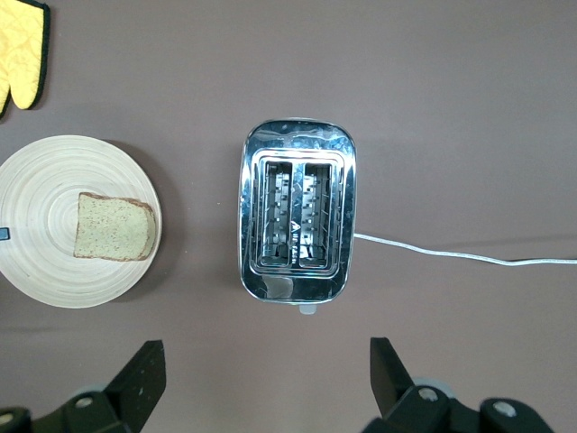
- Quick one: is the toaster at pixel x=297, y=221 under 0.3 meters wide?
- Yep
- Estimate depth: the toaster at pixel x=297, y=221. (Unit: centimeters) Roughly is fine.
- 47 centimeters
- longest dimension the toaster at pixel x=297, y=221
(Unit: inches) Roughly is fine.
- 10 inches
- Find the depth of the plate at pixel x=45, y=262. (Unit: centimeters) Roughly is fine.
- 65 centimeters
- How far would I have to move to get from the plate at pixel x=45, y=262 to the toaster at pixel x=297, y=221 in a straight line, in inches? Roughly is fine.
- 20 inches
